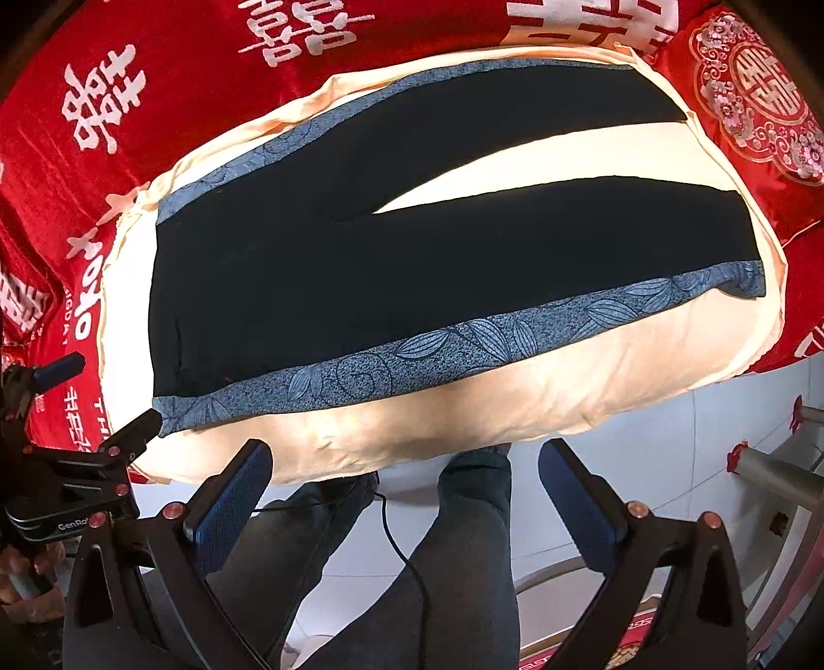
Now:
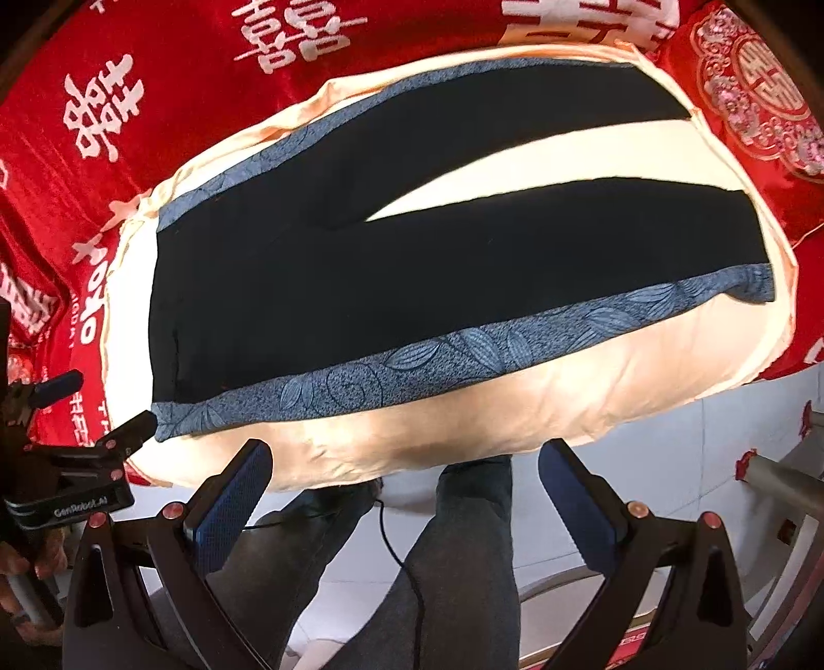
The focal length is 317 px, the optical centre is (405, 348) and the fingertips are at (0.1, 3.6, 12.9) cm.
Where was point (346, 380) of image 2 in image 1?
[356, 370]
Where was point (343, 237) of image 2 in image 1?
[349, 231]
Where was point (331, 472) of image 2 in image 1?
[336, 463]
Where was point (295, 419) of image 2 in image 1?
[303, 410]
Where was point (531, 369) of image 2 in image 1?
[535, 358]
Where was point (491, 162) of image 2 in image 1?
[496, 159]
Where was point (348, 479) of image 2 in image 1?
[352, 470]
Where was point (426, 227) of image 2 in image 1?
[431, 221]
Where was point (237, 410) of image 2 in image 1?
[244, 402]
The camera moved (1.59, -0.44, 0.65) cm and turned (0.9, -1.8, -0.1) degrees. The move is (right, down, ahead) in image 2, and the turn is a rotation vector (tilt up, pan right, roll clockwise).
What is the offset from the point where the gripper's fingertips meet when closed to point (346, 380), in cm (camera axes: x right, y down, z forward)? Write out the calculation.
In image 1: (356, 370)
Lens distortion: small
Without the rotation = (356, 370) rotated by (-0.9, 1.8, 0.1) degrees = (366, 375)
Disparity in x = 366 - 346 = 20 px
Pixels from centre = 366 - 405 = -39 px
Depth = (focal length * move right - pixels from centre * move ahead) / disparity = (317 * 1.59 - (-39) * 0.65) / 20 = (504.03 - (-25.35)) / 20 = 529.38 / 20 = 26.5 cm
Right of the camera: about -5.0 cm
Down from the camera: about 2.8 cm
Offset = (right, down, depth) - fingertips = (-5.0, 2.8, 26.5) - (0.1, 3.6, 12.9) = (-5.1, -0.8, 13.6) cm
Between the fingers? no
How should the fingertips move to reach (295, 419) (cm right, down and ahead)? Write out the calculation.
In image 1: (303, 410)
Lens distortion: too large to triangulate
Estimated depth: about 28.6 cm
Right of the camera: about -10.6 cm
Down from the camera: about 6.8 cm
Offset = (right, down, depth) - fingertips = (-10.6, 6.8, 28.6) - (0.1, 3.6, 12.9) = (-10.7, 3.2, 15.7) cm
Between the fingers? no
